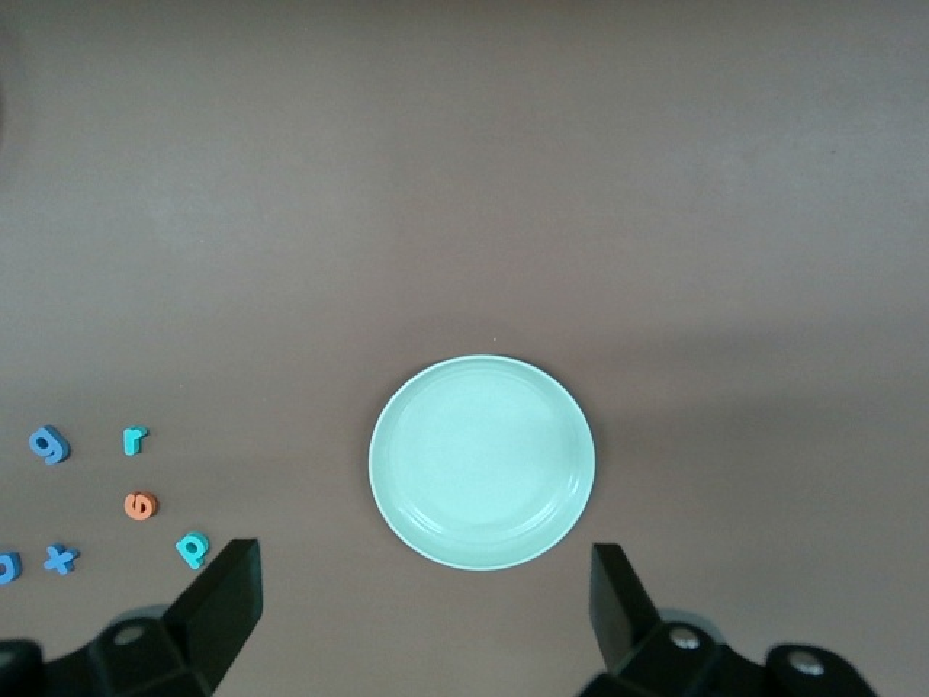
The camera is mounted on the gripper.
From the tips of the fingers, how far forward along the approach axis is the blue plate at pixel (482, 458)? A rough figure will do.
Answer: 13 inches.
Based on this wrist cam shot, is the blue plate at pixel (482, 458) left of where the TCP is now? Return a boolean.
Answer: False
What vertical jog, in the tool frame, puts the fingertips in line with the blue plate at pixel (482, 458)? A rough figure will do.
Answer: 3 inches down.
